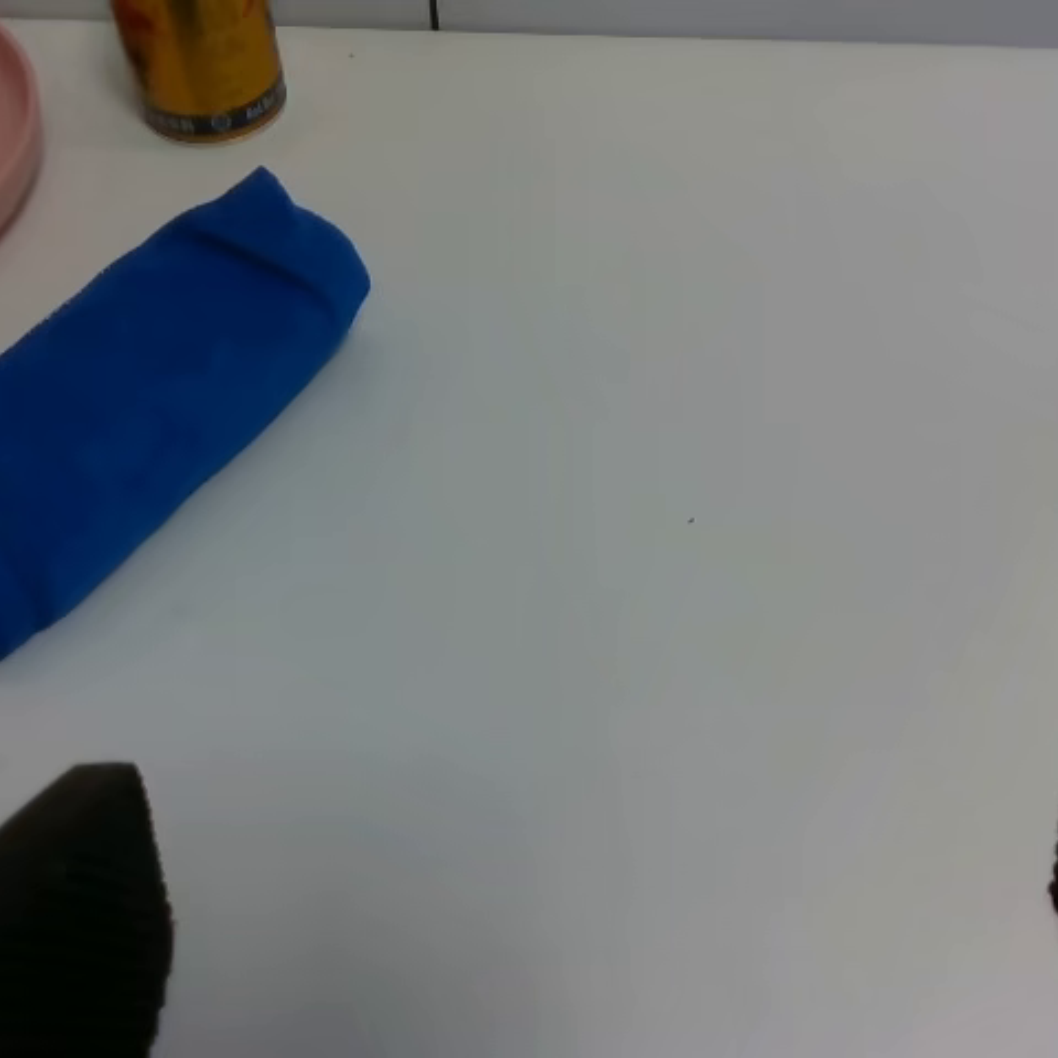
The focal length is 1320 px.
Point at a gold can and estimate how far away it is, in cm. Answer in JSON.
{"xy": [203, 56], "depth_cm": 55.8}
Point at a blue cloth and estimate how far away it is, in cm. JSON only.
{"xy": [51, 457], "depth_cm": 42.1}
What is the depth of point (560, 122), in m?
0.59
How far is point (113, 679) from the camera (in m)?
0.42
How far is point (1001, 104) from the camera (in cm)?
58.8
